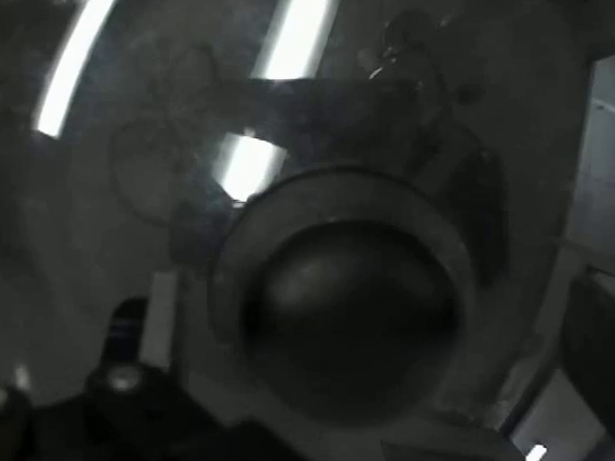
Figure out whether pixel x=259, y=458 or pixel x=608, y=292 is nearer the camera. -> Pixel x=259, y=458.
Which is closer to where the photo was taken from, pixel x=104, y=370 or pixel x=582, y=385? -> Pixel x=104, y=370.
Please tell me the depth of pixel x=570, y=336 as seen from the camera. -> 17.0 cm.
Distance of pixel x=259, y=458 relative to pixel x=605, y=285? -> 9.0 cm.
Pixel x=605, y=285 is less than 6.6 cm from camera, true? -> No.
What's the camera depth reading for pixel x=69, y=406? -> 11.7 cm.
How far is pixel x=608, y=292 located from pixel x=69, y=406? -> 10.1 cm.
